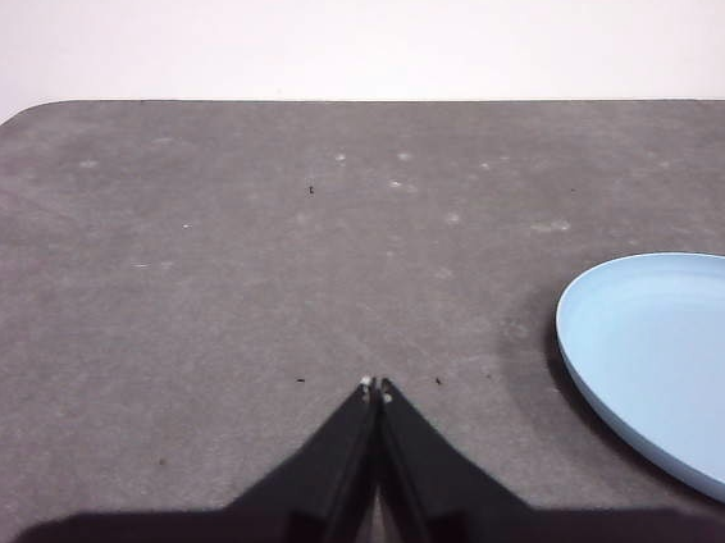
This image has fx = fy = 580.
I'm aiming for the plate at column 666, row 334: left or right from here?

Right.

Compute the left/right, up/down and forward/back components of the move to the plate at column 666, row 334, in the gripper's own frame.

Right 16.8 cm; down 7.6 cm; forward 19.1 cm.

